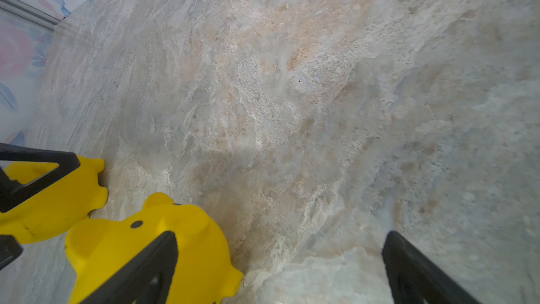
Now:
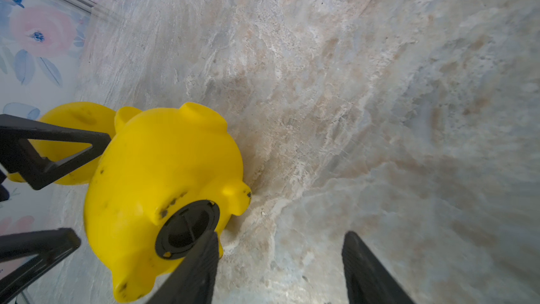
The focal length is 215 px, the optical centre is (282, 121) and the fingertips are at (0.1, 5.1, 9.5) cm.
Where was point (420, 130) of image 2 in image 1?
[385, 221]
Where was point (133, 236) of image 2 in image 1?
out of view
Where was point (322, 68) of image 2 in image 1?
[300, 146]
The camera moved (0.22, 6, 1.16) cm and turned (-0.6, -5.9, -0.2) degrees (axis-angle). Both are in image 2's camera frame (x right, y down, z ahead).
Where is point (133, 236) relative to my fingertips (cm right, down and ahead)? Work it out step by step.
In image 1: out of view, so can't triangulate
Depth by eye ≈ 12.4 cm
Right of the camera ≈ -8.6 cm
Down from the camera ≈ 6.2 cm
Offset = (right, down, depth) - fingertips = (-8.6, 6.2, 12.4) - (0.1, 5.1, 9.5) = (-8.7, 1.1, 2.9) cm
Is that point where the fingertips would close? no
